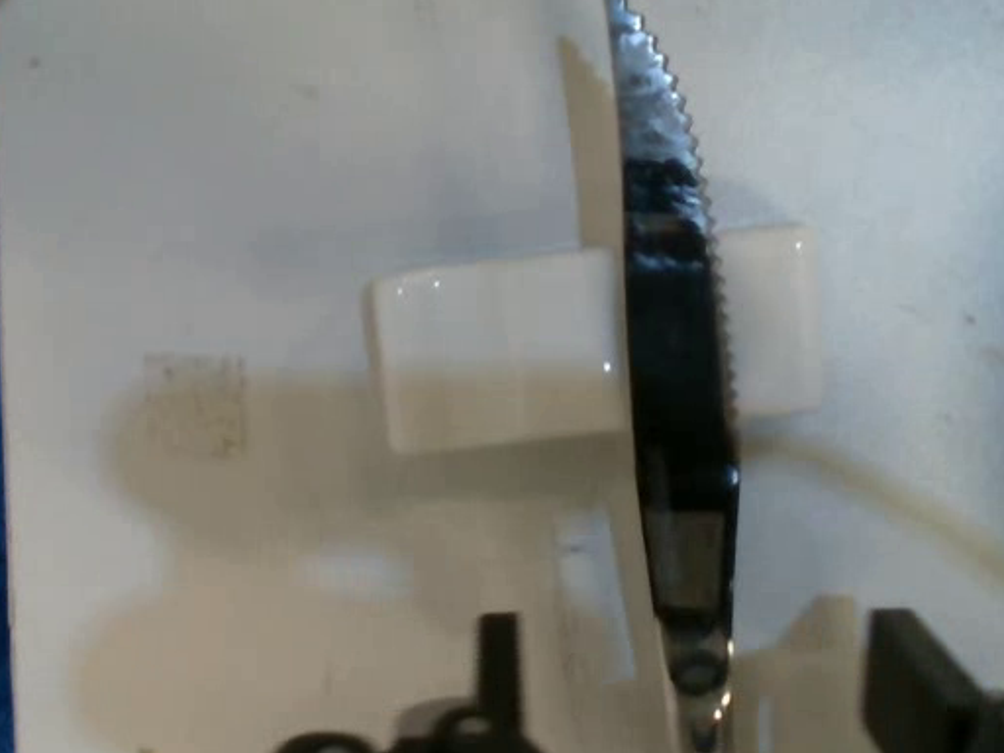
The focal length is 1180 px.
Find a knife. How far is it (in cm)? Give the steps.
Pixel: (675, 308)
Edge pixels: (633, 425), (733, 415)
Apparent size = √((733 - 633)² + (425 - 415)²) = 100 px
Physical size ≈ 1.6 cm
Distance from the camera = focal length × physical size / apparent size = 1180 × 1.6 / 100 = 18.9 cm
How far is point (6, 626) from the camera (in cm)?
47.0
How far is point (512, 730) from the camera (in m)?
0.133
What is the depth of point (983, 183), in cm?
20.2
